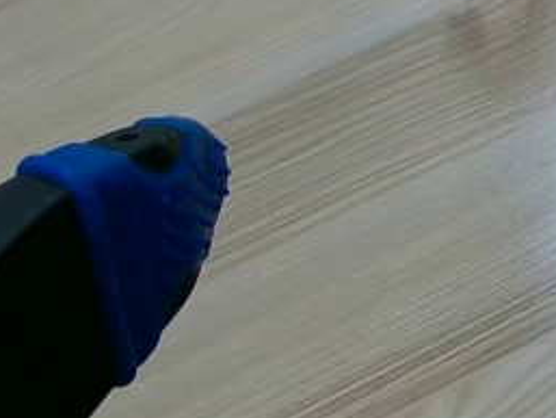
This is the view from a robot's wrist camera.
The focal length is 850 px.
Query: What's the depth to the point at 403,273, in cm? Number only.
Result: 32
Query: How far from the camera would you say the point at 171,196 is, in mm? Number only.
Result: 106
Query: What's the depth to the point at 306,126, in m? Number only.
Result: 0.38
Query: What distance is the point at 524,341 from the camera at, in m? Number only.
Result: 0.29
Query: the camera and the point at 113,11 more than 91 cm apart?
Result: No
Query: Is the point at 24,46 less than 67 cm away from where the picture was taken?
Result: Yes
